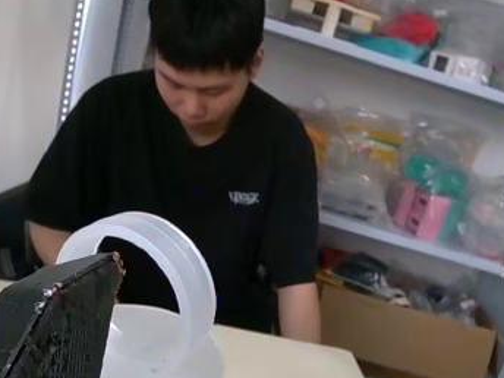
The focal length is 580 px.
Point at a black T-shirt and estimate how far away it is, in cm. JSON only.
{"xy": [182, 169], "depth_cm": 99.1}
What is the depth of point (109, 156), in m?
0.98
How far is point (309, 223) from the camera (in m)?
1.04
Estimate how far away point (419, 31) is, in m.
1.63
